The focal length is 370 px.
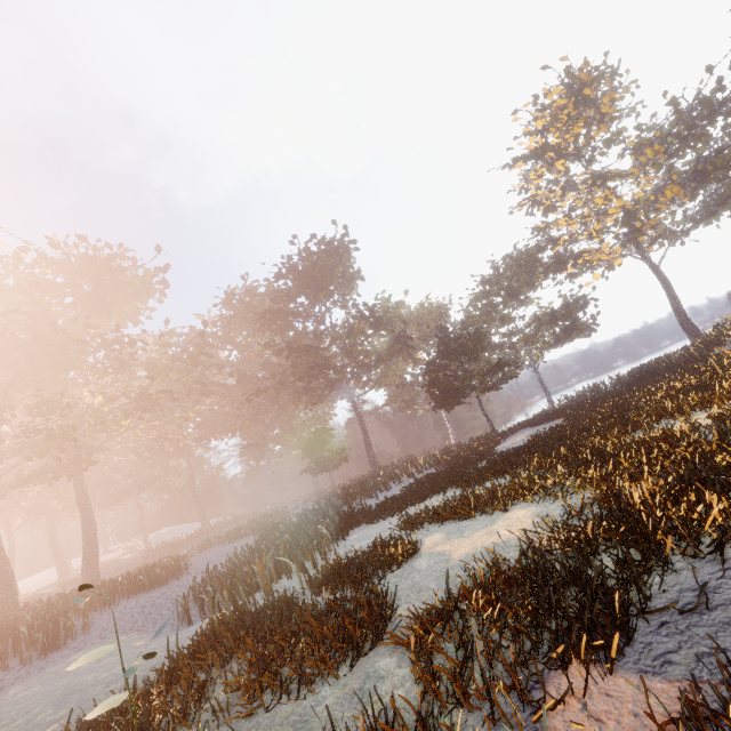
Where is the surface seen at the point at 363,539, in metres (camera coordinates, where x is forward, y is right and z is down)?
(12.20, -0.06, 5.82)

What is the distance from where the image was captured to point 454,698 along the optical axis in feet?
11.9

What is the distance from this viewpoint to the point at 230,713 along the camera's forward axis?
4.98 metres

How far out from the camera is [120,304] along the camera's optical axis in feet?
140

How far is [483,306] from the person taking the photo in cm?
4272

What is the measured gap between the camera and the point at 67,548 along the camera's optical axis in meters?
59.2

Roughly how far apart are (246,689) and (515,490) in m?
7.18

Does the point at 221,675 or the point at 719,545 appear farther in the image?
the point at 221,675

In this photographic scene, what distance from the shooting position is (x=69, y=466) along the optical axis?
102 ft

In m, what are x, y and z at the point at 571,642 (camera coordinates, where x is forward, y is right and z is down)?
(3.46, 1.95, 2.62)

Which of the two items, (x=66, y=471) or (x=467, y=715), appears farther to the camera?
(x=66, y=471)

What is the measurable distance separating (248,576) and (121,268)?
36256 mm

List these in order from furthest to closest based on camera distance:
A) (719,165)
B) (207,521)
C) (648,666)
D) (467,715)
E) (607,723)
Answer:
(207,521), (719,165), (467,715), (648,666), (607,723)

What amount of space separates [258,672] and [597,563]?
502 cm

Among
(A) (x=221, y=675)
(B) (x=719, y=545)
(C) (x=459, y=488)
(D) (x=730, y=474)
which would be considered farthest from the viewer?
(C) (x=459, y=488)

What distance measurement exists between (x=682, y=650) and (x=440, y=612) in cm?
268

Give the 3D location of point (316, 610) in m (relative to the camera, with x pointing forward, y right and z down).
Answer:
(6.63, -0.88, 4.45)

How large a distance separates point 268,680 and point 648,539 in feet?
17.8

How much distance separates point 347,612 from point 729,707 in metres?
5.13

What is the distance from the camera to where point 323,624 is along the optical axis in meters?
6.52

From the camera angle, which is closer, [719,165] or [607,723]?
[607,723]

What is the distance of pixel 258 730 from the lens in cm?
440

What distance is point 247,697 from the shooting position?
16.9ft
